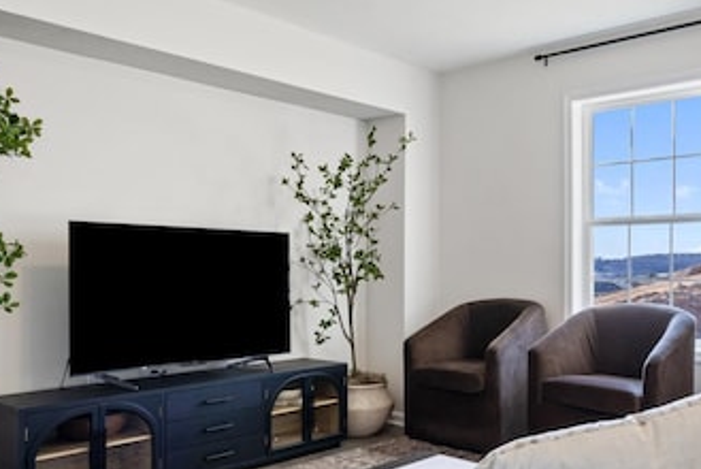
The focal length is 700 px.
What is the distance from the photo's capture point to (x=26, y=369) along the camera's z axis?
358 centimetres

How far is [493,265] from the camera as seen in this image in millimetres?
4744

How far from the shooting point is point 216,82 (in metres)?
4.25

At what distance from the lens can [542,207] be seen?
14.8ft

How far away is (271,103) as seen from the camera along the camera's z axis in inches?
182

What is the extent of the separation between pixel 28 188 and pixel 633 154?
11.0 feet

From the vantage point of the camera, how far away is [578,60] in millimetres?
4361

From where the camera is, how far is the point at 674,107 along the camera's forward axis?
13.2ft

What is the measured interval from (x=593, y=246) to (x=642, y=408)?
4.74ft

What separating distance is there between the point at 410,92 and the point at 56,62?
7.35 feet

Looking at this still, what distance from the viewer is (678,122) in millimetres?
4006

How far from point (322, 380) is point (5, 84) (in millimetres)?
2213

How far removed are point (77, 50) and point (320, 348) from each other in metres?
2.32

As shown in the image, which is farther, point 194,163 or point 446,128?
point 446,128

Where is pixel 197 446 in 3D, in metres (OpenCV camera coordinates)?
(-0.75, 1.07, 3.58)

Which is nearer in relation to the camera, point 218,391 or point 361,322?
point 218,391

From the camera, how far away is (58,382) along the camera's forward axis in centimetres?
366

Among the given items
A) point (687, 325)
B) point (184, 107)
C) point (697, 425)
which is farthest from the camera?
point (184, 107)

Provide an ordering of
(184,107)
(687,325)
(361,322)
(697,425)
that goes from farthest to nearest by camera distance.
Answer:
(361,322)
(184,107)
(687,325)
(697,425)

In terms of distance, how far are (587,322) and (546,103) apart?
1491mm

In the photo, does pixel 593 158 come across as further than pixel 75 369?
Yes

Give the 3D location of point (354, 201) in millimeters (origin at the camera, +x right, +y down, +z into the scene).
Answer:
(49, -219, 4860)

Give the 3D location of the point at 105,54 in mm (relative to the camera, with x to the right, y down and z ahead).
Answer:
(-1201, -891, 3777)
